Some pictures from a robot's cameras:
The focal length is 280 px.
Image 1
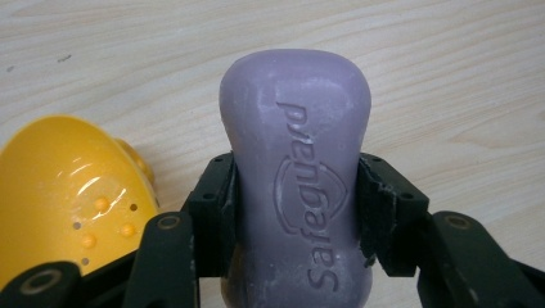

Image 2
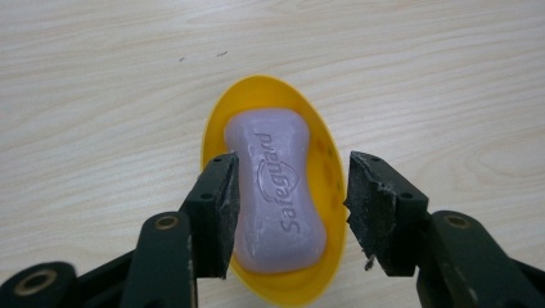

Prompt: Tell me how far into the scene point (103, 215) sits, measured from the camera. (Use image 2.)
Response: 192 mm.

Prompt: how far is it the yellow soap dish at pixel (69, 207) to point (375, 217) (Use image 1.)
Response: 162 mm.

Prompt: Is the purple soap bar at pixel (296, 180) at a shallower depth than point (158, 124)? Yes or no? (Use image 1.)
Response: Yes.

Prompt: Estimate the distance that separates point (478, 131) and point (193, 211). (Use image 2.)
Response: 252 mm.

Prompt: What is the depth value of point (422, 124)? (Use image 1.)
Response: 216 mm.

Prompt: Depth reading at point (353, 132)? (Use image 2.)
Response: 222 mm.

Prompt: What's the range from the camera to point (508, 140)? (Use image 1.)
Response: 225 mm.

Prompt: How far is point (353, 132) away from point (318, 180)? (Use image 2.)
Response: 71 mm.

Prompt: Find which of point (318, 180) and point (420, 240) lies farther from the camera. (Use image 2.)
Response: Point (318, 180).

